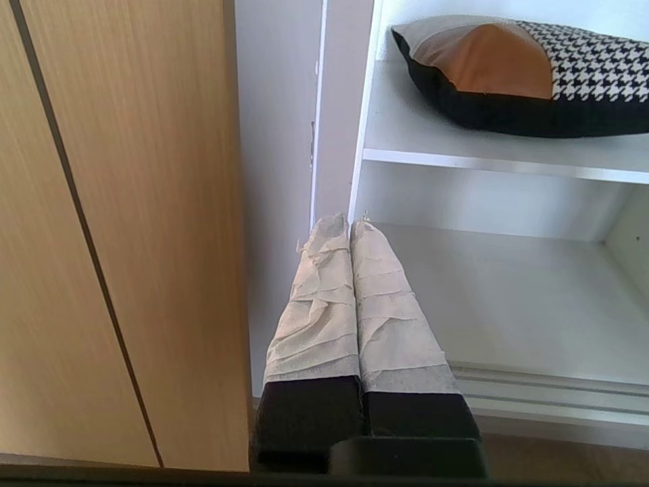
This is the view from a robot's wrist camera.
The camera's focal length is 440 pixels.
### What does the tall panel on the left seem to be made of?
It seems to be made of light wood or a wood-effect laminate.

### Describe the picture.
A gripper with tape-wrapped fingers points toward an open white cabinet with a patchwork cushion on its upper shelf, beside a wood-look panel on the left.

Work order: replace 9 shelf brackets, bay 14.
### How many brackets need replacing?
The work order says 9 shelf brackets need replacing.

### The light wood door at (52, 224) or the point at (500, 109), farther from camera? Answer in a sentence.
Between the light wood door at (52, 224) and the point at (500, 109), the one lying at greater depth is the point at (500, 109).

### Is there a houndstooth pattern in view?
Yes, there is a black and white houndstooth pattern.

